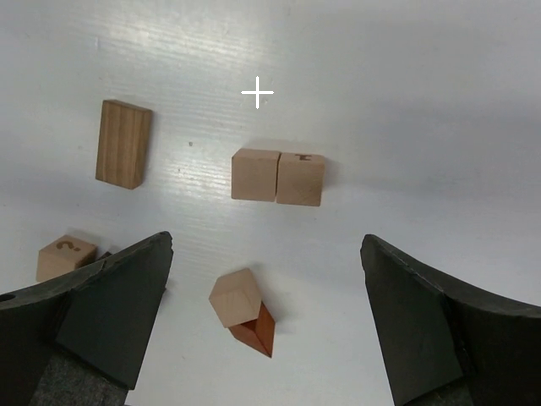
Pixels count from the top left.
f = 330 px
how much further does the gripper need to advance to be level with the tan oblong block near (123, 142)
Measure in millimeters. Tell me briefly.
Close to 100 mm.
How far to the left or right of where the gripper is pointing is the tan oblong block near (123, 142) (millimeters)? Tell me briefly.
Around 105 mm left.
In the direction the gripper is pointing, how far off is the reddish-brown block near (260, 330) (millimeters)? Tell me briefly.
Approx. 6 mm.
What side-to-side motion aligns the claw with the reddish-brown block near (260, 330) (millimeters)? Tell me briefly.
8 mm left to line up with the reddish-brown block near (260, 330).
